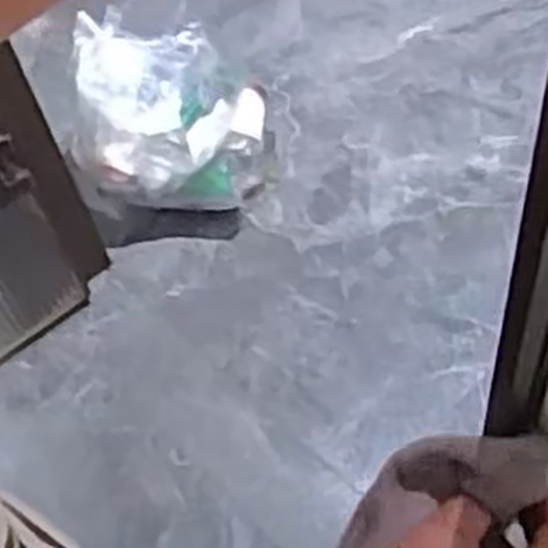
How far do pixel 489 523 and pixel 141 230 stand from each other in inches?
44.90

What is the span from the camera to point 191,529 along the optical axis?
1.238 metres

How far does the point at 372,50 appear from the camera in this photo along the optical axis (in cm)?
164.5

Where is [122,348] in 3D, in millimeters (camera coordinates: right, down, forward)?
(-206, 102, 1403)

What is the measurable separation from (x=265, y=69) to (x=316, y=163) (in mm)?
196

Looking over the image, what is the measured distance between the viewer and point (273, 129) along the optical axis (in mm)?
1549

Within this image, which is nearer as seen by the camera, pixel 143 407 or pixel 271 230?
pixel 143 407

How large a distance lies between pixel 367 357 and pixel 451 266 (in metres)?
0.188

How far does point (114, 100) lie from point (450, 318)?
52.1 centimetres

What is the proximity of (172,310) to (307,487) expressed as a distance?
35.4 centimetres

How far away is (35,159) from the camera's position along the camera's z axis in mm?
1271

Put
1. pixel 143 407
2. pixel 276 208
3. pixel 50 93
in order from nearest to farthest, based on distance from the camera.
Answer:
pixel 143 407
pixel 276 208
pixel 50 93

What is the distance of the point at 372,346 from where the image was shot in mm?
1360

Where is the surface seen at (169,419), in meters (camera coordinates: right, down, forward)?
(-0.136, 0.191, 1.331)

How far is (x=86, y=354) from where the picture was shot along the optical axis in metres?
1.407

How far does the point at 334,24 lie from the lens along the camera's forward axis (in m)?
1.683

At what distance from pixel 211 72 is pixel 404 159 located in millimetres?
311

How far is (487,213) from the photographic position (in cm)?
145.1

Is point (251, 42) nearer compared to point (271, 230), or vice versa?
point (271, 230)

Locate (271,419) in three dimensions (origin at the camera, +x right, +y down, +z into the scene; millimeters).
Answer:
(-3, 189, 1316)

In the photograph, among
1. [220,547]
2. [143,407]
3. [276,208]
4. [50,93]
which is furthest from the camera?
[50,93]

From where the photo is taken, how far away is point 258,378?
1356 mm

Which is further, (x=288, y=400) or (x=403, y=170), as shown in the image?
(x=403, y=170)
